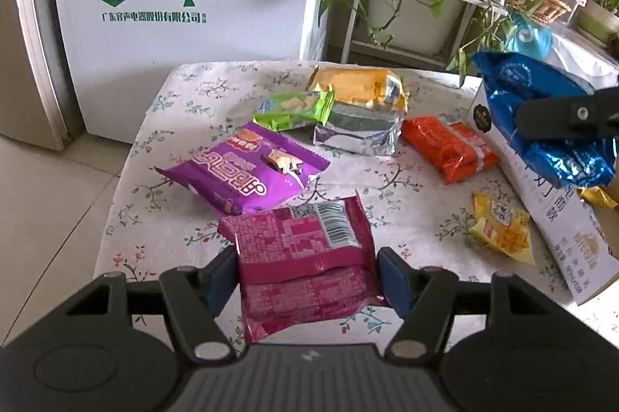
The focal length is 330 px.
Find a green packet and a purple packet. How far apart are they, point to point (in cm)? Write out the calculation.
Green packet: at (283, 112), depth ~ 32.6 cm
Purple packet: at (258, 169), depth ~ 25.1 cm
Gap in the image plane ~ 5.9 cm
Depth gap = 32.6 - 25.1 = 7.5 cm
Distance = sqrt(gap in the image plane**2 + depth gap**2) = sqrt(5.9**2 + 7.5**2) = 9.5 cm
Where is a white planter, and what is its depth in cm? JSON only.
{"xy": [415, 31], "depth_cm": 68.5}
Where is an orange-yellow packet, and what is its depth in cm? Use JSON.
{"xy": [502, 225], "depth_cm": 26.2}
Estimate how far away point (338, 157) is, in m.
0.32
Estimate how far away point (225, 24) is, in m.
0.46
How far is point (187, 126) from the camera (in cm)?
33.4
